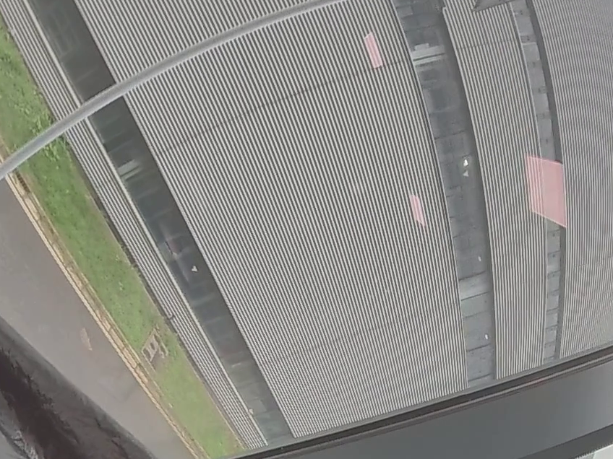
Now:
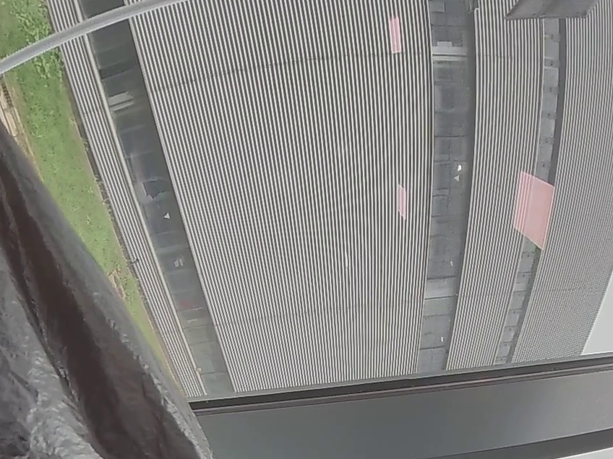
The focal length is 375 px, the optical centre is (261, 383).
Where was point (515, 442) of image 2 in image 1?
[575, 434]
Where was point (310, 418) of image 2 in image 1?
[378, 446]
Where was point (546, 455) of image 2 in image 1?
[608, 441]
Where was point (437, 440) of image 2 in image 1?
[500, 446]
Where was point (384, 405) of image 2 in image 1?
[444, 422]
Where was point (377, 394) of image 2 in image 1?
[436, 413]
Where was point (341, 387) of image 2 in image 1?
[401, 412]
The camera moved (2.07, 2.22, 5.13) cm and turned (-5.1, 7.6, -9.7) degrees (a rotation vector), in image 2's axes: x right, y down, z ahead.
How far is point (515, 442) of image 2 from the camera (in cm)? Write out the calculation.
Same point in image 1: (575, 434)
Lens distortion: too large to triangulate
Depth: about 51.1 cm
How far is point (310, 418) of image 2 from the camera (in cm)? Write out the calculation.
Same point in image 1: (378, 446)
Lens distortion: small
Corrected for the turn = (378, 446) rotated by (5.1, -7.6, 9.7) degrees = (316, 425)
Parallax in y = 425 - 418 = 7 px, too small to triangulate
Depth: about 62.0 cm
